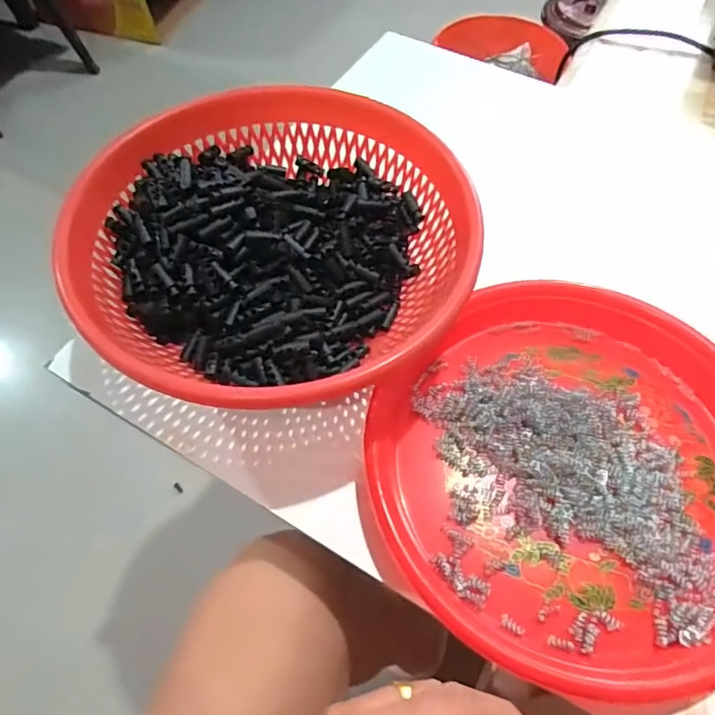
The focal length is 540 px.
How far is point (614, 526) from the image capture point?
1.049 feet

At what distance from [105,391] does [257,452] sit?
119 mm

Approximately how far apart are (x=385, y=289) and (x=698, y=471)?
0.236 m

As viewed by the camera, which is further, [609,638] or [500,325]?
[500,325]

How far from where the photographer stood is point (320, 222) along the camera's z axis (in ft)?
1.334

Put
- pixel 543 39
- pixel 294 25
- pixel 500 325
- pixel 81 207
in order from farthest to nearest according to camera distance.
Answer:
1. pixel 294 25
2. pixel 543 39
3. pixel 500 325
4. pixel 81 207

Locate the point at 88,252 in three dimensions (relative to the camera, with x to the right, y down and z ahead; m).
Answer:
(-0.171, -0.067, 0.342)

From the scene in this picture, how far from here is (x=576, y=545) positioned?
31.9cm

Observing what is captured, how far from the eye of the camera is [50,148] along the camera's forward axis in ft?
4.598

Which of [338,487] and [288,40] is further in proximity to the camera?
[288,40]

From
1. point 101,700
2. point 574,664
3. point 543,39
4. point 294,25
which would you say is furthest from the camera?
point 294,25

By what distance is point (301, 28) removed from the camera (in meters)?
1.644

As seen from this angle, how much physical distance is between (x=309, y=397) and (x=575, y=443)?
18.0 centimetres

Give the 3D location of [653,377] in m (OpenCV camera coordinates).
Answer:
(0.211, 0.014, 0.382)

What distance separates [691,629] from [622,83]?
1.838 ft

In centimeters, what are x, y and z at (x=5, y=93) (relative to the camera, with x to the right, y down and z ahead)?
(-77.5, -58.1, 118.0)

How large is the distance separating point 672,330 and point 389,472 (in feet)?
0.723

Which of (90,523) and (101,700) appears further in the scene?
(90,523)

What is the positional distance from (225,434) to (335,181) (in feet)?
0.681

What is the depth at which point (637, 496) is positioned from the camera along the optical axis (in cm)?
32.4

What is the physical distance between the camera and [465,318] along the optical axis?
0.397m

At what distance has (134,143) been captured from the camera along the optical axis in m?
0.370

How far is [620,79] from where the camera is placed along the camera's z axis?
60.4 centimetres
